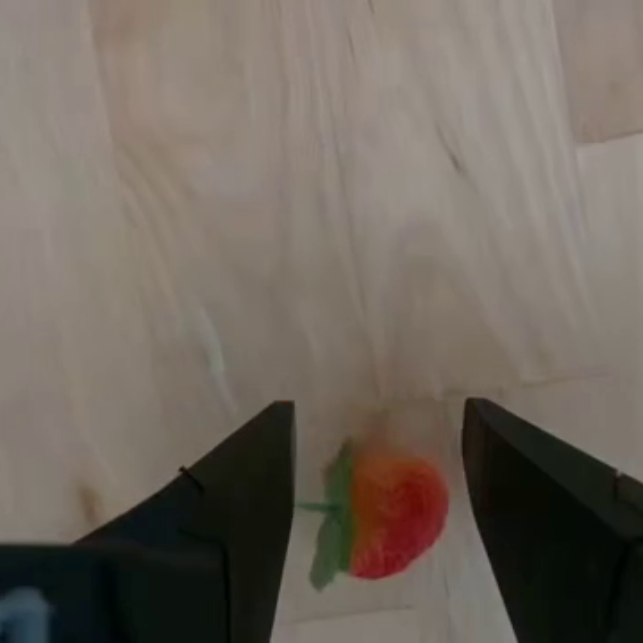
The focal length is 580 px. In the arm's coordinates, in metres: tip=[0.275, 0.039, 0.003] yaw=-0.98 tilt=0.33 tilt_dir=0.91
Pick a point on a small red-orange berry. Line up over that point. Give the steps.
Small red-orange berry: pixel (393, 509)
Spot straight below the gripper: (378, 408)
Error right in the picture: about 0.003 m
Error up in the picture: about -0.019 m
Picture right, in the arm's axes = (cos(yaw), sin(yaw)) = (cos(-0.98), sin(-0.98)) = (0.557, -0.830)
Picture up, in the arm's axes = (-sin(yaw), cos(yaw)) = (0.830, 0.557)
Move = error right * picture right + error up * picture up = 0.003 * (0.557, -0.830) + (-0.019) * (0.830, 0.557) = (-0.014, -0.013) m
Goal = tip + move = (0.275, 0.039) + (-0.014, -0.013) = (0.261, 0.026) m
Length of the move = sqrt((-0.014)^2 + (-0.013)^2) = 0.019 m
Lined up before the move (within 0.02 m)? 0.019 < 0.02, so yes
